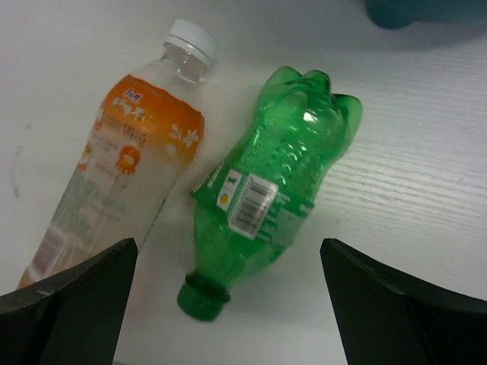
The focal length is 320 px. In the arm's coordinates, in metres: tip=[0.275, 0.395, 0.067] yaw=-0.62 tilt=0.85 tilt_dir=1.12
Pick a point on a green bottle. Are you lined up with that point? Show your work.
Green bottle: at (256, 198)
Spot straight below the gripper: (235, 240)
Error right in the image ≈ 0.012 m
Error up in the image ≈ 0.022 m
Image right, in the arm's axes = (cos(yaw), sin(yaw)) = (cos(-0.62), sin(-0.62)) = (0.814, -0.581)
Image up, in the arm's axes = (-sin(yaw), cos(yaw)) = (0.581, 0.814)
Move = error right × image right + error up × image up = 0.012 × (0.814, -0.581) + 0.022 × (0.581, 0.814) = (0.023, 0.011) m
Goal = tip + move = (0.275, 0.395) + (0.023, 0.011) = (0.298, 0.406) m
Length of the move = √(0.023² + 0.011²) = 0.025 m
Lined up (within 0.02 m)? 0.025 ≥ 0.02, so no
